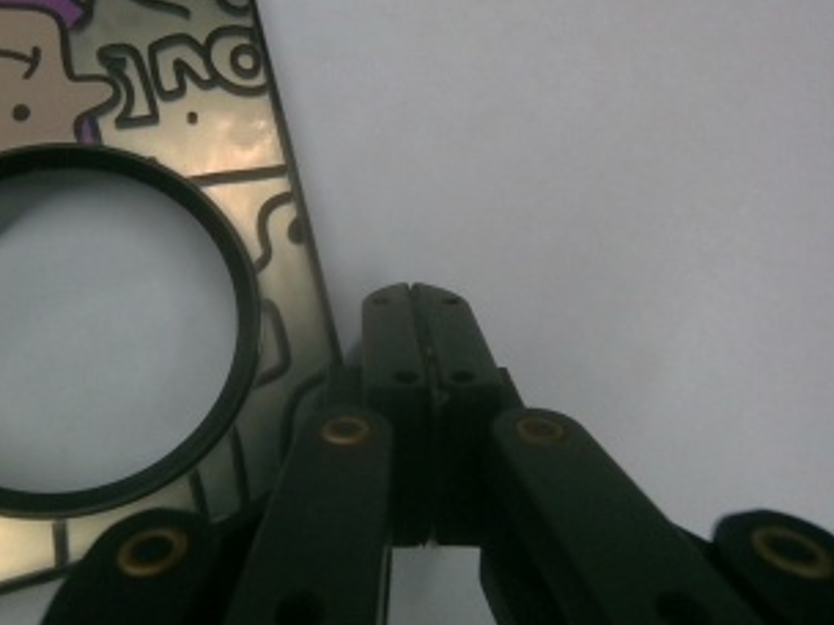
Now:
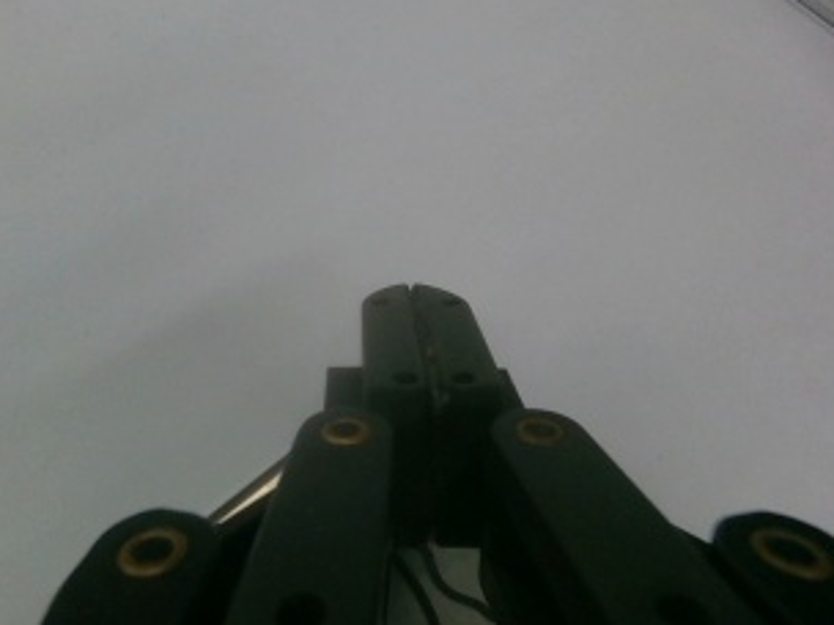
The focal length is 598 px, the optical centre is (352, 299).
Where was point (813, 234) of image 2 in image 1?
out of view
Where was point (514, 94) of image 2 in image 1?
out of view
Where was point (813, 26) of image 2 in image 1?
out of view
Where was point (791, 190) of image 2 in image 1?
out of view
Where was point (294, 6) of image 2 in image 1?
out of view
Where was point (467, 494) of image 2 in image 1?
on the gripper
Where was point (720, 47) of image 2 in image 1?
out of view
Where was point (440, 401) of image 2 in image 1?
on the gripper
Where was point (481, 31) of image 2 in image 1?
out of view
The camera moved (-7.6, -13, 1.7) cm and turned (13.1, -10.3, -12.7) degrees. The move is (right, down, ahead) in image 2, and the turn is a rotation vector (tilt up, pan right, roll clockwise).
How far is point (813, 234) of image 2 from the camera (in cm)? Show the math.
Match in image 1: out of view, so can't triangulate
Estimated depth ≈ 18.1 cm
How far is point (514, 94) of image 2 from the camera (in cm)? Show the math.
Match in image 1: out of view, so can't triangulate
Estimated depth ≈ 18.5 cm
